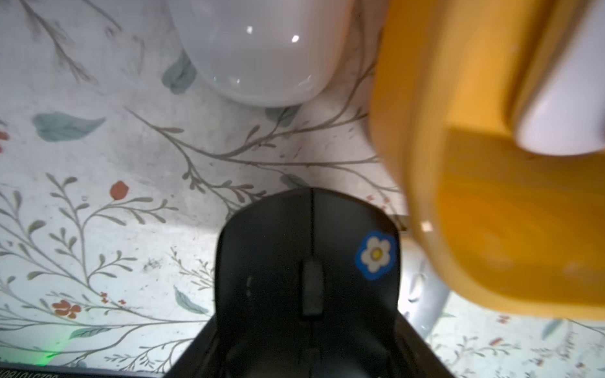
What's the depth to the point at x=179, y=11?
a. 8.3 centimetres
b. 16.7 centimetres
a
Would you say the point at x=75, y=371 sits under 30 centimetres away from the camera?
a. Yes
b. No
a
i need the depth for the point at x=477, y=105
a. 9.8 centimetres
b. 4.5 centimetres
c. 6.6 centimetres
a
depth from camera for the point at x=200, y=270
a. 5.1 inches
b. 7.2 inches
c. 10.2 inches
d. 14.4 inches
a
